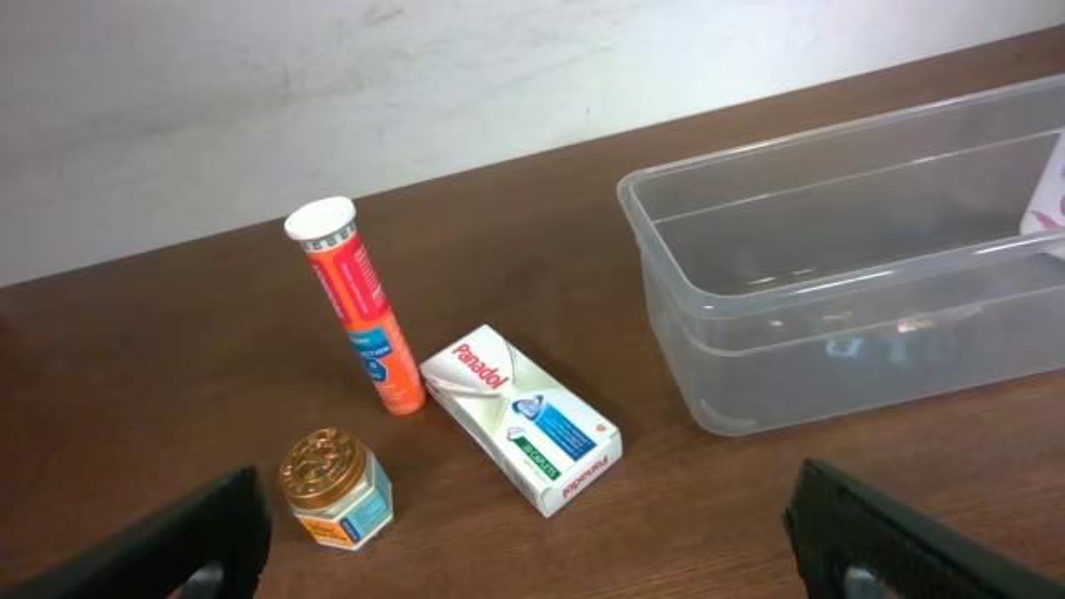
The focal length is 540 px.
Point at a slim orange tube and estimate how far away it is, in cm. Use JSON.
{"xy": [320, 225], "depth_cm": 25.5}
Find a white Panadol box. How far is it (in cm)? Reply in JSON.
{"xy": [549, 440], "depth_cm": 26.7}
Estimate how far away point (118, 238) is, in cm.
61.1
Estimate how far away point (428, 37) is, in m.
0.541
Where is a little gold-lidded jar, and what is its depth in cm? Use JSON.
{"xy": [335, 481], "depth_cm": 24.3}
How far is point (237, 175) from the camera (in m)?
0.591
